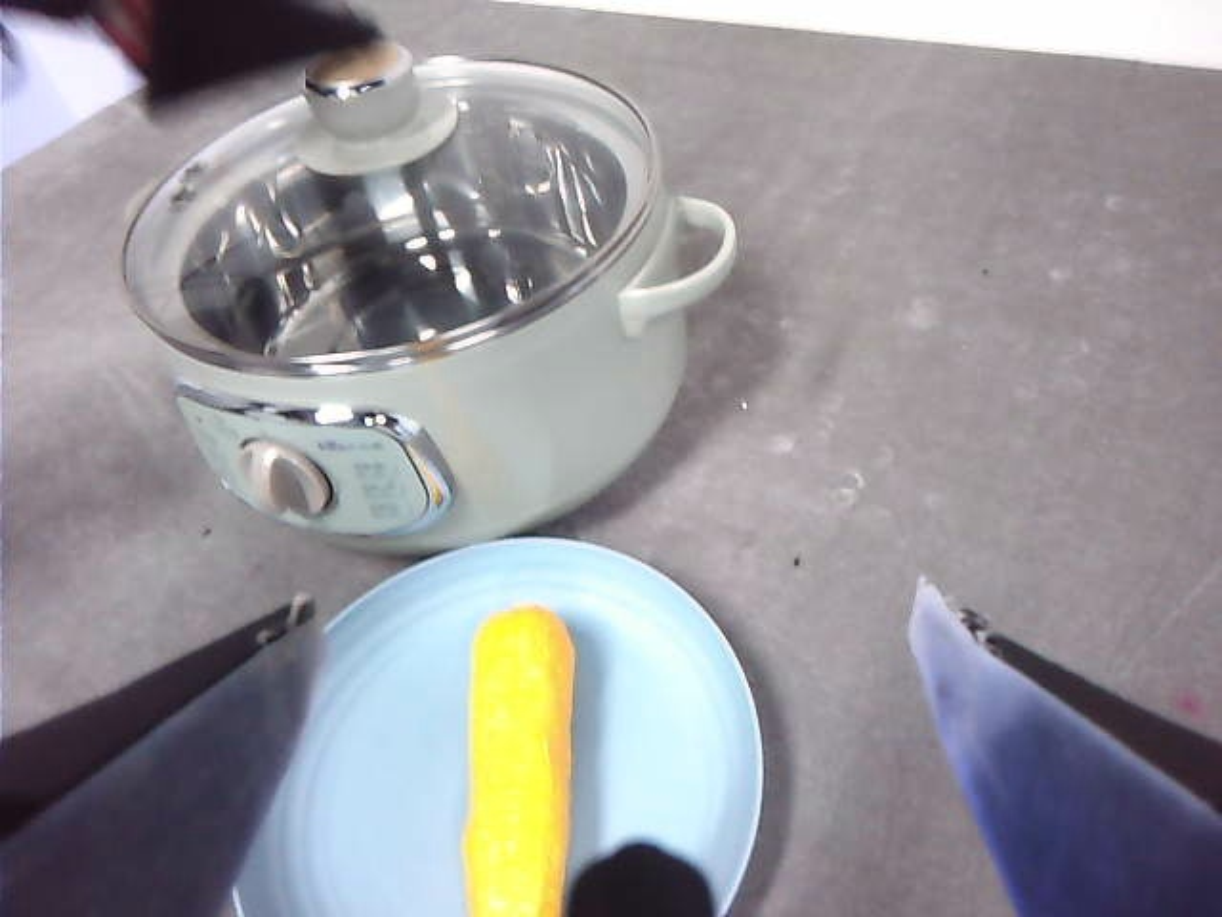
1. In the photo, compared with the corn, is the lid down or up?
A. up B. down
A
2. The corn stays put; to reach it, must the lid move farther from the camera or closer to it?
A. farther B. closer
B
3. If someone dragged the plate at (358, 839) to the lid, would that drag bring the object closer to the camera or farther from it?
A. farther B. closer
A
